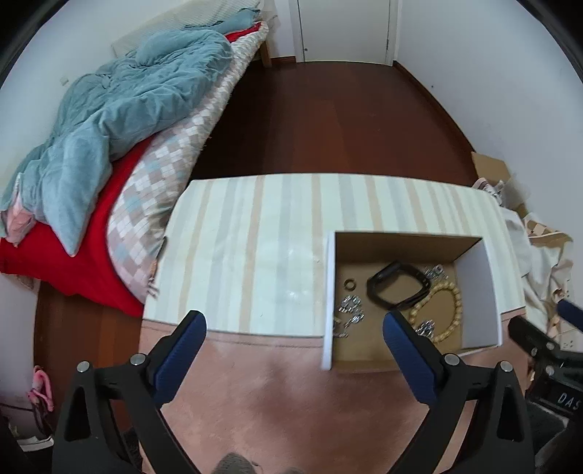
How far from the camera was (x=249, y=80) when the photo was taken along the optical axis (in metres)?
1.437

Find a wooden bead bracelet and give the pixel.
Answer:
(443,310)

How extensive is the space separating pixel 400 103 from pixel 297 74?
0.858 metres

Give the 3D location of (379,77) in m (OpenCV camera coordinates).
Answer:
(0.715, -1.410, 1.354)

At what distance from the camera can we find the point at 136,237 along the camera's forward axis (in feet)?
0.990

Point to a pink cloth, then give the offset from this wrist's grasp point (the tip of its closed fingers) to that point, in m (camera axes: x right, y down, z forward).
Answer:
(277, 383), offset (-0.017, 0.111, 0.078)

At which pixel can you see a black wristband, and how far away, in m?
(395, 288), 0.239 m

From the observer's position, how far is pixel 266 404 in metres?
0.199

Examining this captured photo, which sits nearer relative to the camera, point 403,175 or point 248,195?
point 248,195

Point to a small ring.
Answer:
[351, 284]

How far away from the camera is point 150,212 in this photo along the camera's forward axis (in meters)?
0.332

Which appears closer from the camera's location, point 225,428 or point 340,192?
point 225,428

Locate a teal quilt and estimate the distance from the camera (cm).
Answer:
(120, 120), 27.0 cm

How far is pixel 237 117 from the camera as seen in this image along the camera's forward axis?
3.803ft

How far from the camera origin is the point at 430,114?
1.097 m

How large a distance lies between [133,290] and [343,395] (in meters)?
0.380

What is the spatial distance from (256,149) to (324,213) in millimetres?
856

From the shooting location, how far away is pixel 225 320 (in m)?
0.244

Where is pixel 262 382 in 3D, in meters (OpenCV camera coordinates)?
(-0.033, 0.146, 0.210)

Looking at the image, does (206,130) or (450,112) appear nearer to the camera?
(206,130)

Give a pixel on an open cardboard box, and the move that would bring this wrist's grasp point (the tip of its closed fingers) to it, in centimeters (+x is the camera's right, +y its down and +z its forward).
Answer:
(330,292), offset (3.0, 0.1, 4.6)

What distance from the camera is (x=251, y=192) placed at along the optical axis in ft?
1.047

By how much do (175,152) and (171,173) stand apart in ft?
0.173
